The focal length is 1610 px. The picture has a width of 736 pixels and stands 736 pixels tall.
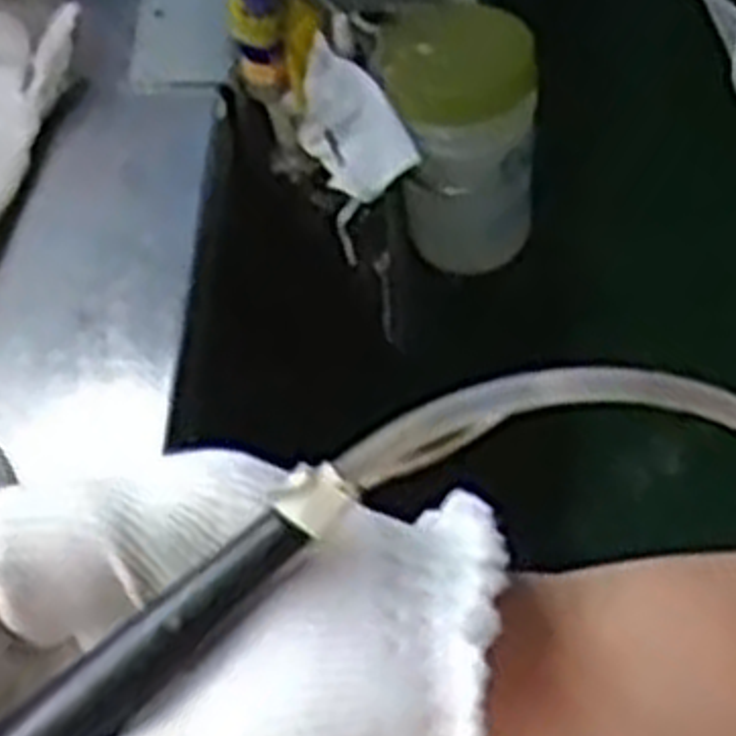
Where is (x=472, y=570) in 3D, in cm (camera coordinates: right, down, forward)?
(1.9, 3.7, 29.5)

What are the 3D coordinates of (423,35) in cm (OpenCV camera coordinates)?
(2.7, -16.1, 78.4)

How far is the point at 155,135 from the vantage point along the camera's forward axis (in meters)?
0.726

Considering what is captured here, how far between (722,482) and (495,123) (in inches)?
29.53

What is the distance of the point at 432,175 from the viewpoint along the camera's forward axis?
82.2cm

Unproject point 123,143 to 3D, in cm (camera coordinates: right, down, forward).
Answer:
(-10.9, -10.0, 72.6)

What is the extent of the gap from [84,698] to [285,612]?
0.124ft

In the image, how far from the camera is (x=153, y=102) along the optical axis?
0.742 meters

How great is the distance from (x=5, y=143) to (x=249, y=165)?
0.405 feet

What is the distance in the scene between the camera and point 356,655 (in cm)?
28.5

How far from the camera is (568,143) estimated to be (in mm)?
1246

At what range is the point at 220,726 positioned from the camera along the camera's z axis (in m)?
0.278

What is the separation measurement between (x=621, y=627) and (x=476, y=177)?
0.519m

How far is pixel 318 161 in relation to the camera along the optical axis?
79.1 cm

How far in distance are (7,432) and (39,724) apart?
38.9 centimetres

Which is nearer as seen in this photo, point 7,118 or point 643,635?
point 643,635

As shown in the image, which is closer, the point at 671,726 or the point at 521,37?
the point at 671,726

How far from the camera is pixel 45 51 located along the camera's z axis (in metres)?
0.722

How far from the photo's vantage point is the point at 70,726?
27.6 centimetres

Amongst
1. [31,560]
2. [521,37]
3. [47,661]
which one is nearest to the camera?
[31,560]

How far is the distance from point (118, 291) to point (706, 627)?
1.323 ft

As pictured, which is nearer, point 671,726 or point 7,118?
point 671,726

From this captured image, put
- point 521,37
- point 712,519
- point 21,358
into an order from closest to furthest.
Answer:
point 21,358, point 521,37, point 712,519
